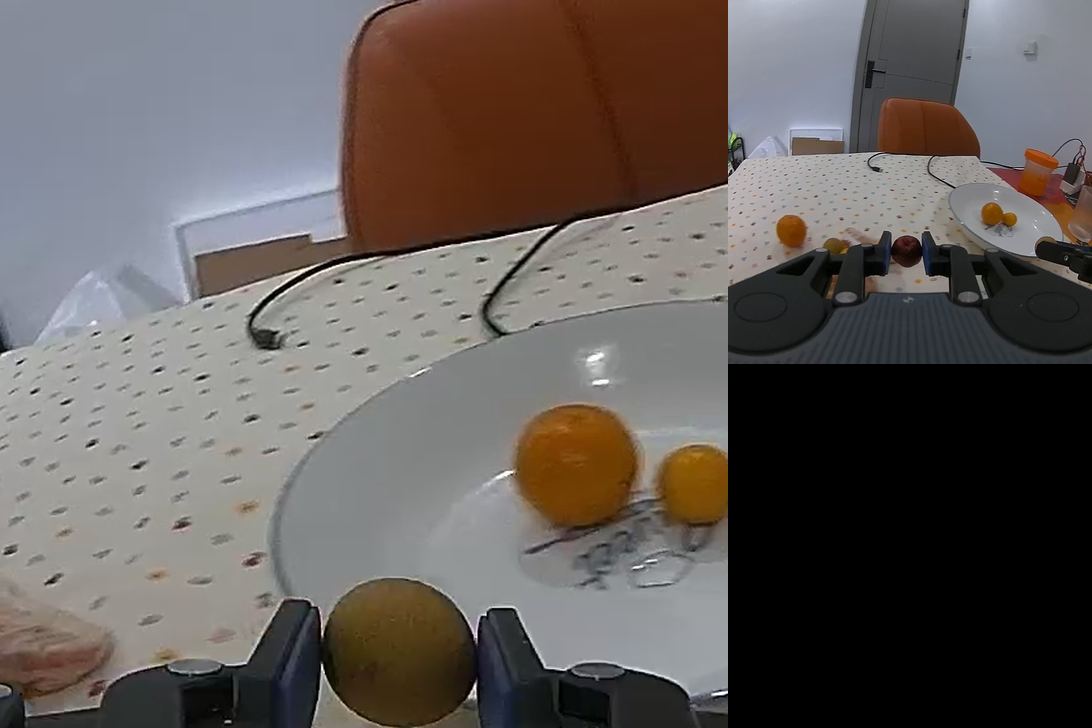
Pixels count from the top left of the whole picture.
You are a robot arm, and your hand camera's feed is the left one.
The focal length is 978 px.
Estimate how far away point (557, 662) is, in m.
0.249
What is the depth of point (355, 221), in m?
0.661
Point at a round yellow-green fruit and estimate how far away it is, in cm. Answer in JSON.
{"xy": [398, 642], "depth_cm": 13.2}
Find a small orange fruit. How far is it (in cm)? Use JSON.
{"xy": [698, 480], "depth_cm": 27.8}
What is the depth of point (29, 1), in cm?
171.0
